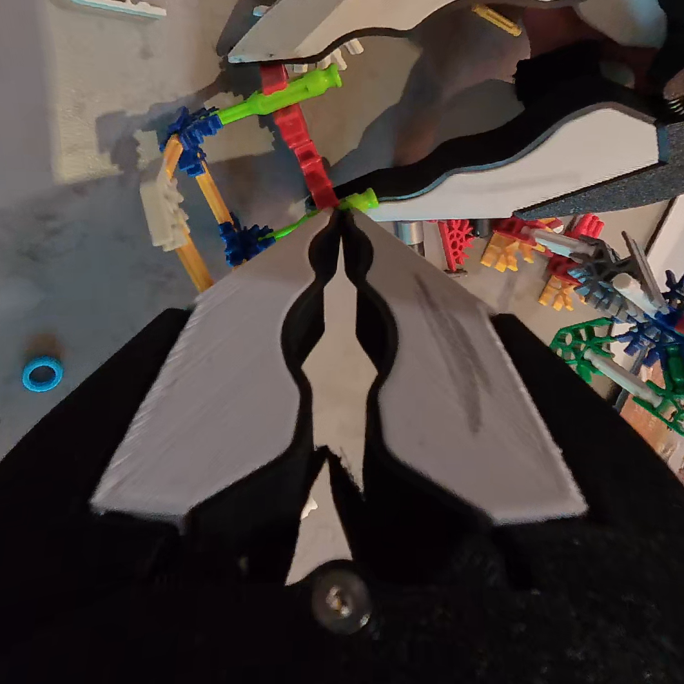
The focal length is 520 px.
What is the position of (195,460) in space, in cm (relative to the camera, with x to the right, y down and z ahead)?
(-1.9, 1.5, 7.2)

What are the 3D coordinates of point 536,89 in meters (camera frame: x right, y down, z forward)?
(0.060, -0.078, 0.149)

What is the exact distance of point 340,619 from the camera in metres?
0.056

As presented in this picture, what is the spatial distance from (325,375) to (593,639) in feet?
0.509

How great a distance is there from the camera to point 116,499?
0.224 ft

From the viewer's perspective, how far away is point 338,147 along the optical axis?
0.552ft

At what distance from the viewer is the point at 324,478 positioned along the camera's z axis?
0.742 feet

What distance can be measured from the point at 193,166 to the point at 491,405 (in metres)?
0.098

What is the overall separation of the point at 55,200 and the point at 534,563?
0.134 m

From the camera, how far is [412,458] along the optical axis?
0.239 feet

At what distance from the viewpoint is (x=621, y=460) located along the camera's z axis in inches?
2.88

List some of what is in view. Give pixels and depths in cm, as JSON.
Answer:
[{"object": "red bar", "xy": [298, 137], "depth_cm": 13.9}]

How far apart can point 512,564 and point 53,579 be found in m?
0.051

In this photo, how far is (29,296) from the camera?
13.9cm

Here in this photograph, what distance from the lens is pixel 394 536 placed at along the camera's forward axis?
23.2 centimetres
